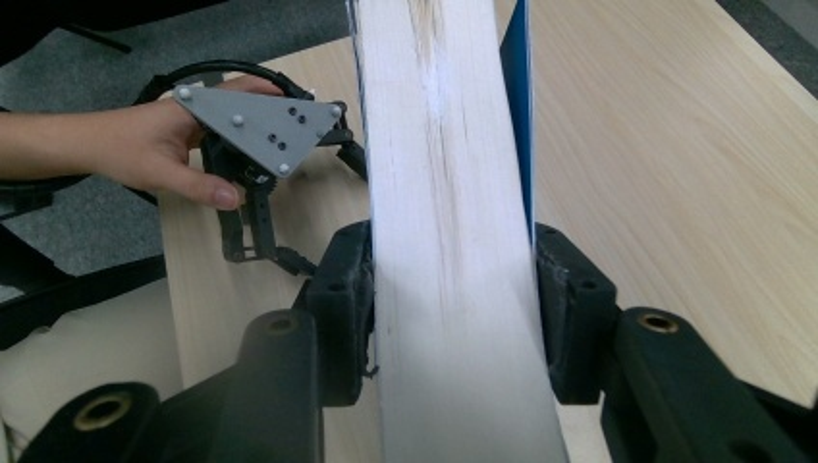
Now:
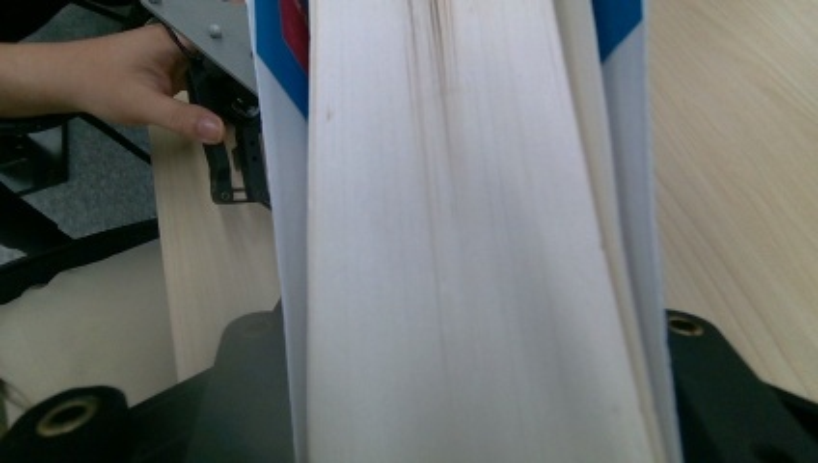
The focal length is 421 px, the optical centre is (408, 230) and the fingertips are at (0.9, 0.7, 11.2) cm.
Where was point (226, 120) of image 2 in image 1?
[238, 185]
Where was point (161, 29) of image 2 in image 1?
[180, 105]
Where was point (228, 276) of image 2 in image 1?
[236, 327]
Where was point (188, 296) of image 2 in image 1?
[198, 346]
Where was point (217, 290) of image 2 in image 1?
[225, 339]
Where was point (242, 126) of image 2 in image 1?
[252, 190]
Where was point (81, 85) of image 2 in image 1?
[105, 156]
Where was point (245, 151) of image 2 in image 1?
[256, 212]
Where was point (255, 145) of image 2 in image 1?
[265, 207]
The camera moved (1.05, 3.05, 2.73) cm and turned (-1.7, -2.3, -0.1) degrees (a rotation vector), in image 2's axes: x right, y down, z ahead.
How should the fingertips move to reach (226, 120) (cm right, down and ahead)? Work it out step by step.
Match in image 1: (238, 185)
Lens distortion: small
Corrected for the turn = (238, 185) rotated by (1.7, 2.3, 0.1) degrees = (257, 173)
Shift in y = 173 − 120 = 53 px
Pixels from centre = 173 − 230 = -57 px
Depth = (focal length × move down − pixels from centre × move ahead) ÷ shift = (421 × 3.05 − (-57) × 2.73) ÷ 53 = (1284.05 − (-155.61)) ÷ 53 = 1439.66 ÷ 53 = 27.2 cm
Right of the camera = (x − centre x) × depth ÷ focal length = (226 − 408) × 27.2 ÷ 421 = -11.8 cm
Down from the camera = (y − centre y) × depth ÷ focal length = (120 − 230) × 27.2 ÷ 421 = -7.1 cm
Offset = (right, down, depth) − fingertips = (-11.8, -7.1, 27.2) − (0.9, 0.7, 11.2) = (-12.7, -7.8, 16.0) cm
Between the fingers? no
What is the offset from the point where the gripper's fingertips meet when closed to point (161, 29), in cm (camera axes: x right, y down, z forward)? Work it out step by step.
Match in image 1: (180, 105)
Lens distortion: small
Corrected for the turn = (180, 105) rotated by (1.7, 2.3, 0.1) degrees = (200, 94)
Shift in y = 94 − 29 = 65 px
Pixels from centre = 94 − 230 = -136 px
Depth = (focal length × move down − pixels from centre × move ahead) ÷ shift = (421 × 3.05 − (-136) × 2.73) ÷ 65 = (1284.05 − (-371.28)) ÷ 65 = 1655.33 ÷ 65 = 25.5 cm
Right of the camera ≈ -15.2 cm
Down from the camera ≈ -12.3 cm
Offset = (right, down, depth) − fingertips = (-15.2, -12.3, 25.5) − (0.9, 0.7, 11.2) = (-16.1, -13.0, 14.3) cm
Between the fingers? no
